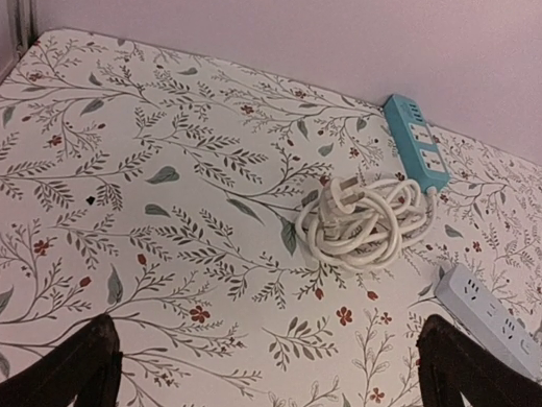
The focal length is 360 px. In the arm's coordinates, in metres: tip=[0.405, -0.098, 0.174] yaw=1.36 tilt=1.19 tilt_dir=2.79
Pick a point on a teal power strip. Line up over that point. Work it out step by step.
Teal power strip: at (422, 161)
Spot straight below the gripper: (190, 386)
Offset right in the picture ≈ 0.254 m
Offset up in the picture ≈ 0.260 m
Picture right, in the arm's axes = (cos(yaw), sin(yaw)) = (cos(1.36), sin(1.36)) = (0.209, 0.978)
Picture up, in the arm's axes = (-sin(yaw), cos(yaw)) = (-0.978, 0.209)
Move = offset right × picture right + offset up × picture up = 0.254 × (0.209, 0.978) + 0.260 × (-0.978, 0.209) = (-0.201, 0.303) m
Target = tip + move = (0.405, -0.098) + (-0.201, 0.303) = (0.204, 0.205) m
Distance to move = √((-0.201)² + 0.303²) = 0.364 m
Lined up already (within 0.02 m)? 0.364 ≥ 0.02, so no
